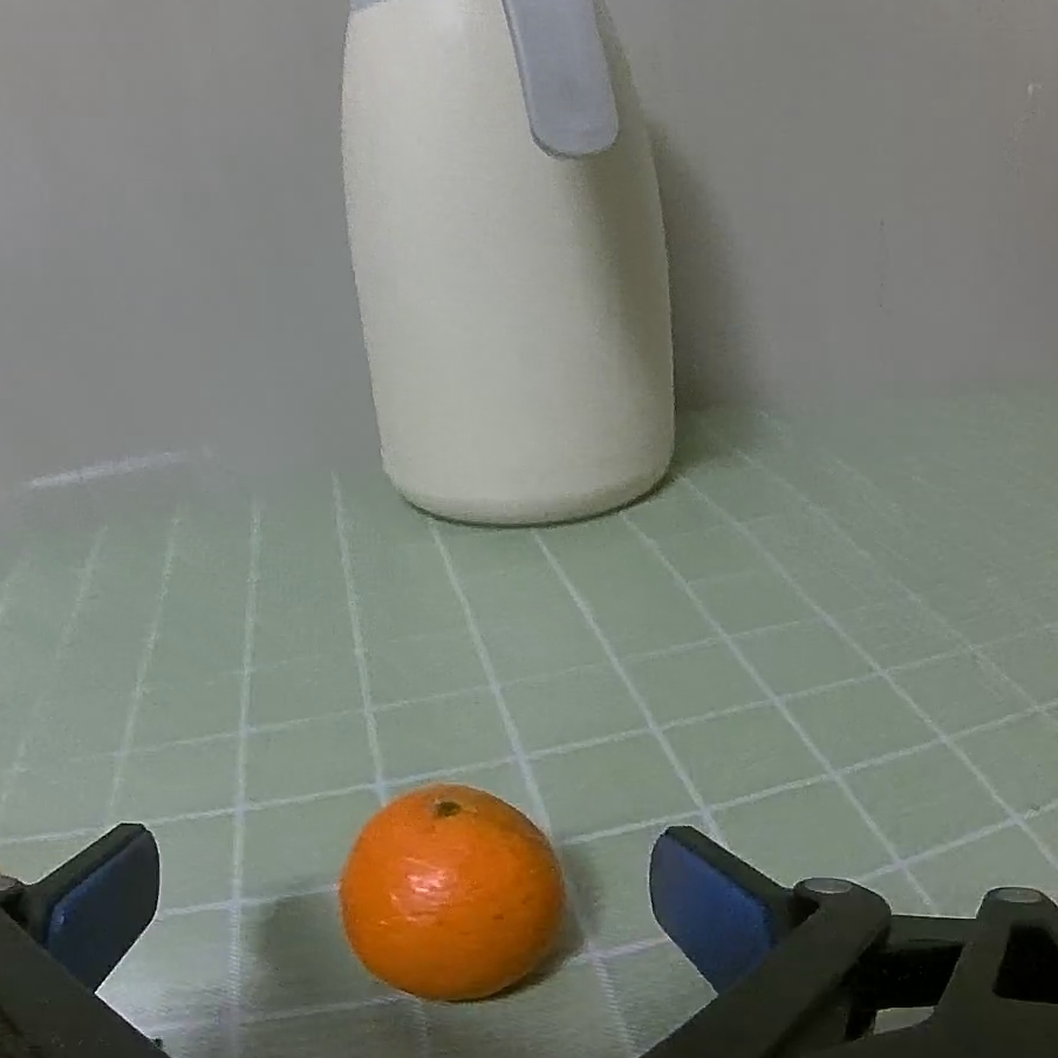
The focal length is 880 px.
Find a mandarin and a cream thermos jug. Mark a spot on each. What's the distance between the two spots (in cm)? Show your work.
Mandarin: at (450, 894), depth ≈ 15.0 cm
Cream thermos jug: at (511, 285), depth ≈ 29.4 cm
Gap in the image plane ≈ 17.2 cm
Depth gap = 29.4 - 15.0 = 14.4 cm
Total distance = sqrt(gap in the image plane^2 + depth gap^2) = sqrt(17.2^2 + 14.4^2) = 22.4 cm
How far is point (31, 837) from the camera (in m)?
0.222
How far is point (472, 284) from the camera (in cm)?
29.6
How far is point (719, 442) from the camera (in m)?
0.402
